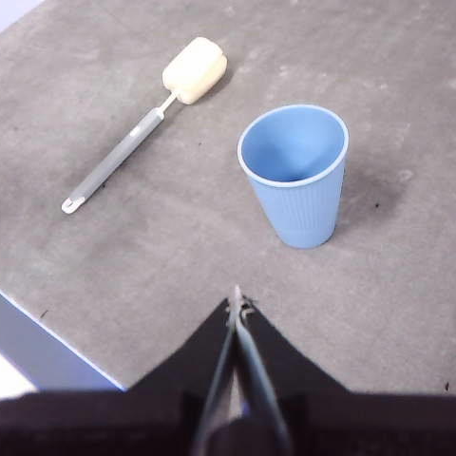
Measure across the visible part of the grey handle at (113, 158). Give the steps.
Actual size ≈ 16.1 cm
Edge pixels: (64, 210), (160, 111)
Size in the image = √((160 - 64)² + (210 - 111)²) = 138 px
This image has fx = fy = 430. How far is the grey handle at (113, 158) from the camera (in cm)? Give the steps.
Depth = focal length × actual size / size in the image = 430 × 16.1 / 138 = 50.2 cm
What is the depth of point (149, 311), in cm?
38.4
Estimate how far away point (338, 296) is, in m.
0.35
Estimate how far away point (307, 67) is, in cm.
52.4
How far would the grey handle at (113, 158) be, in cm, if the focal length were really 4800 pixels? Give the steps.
Depth = focal length × actual size / size in the image = 4800 × 16.1 / 138 = 560.0 cm
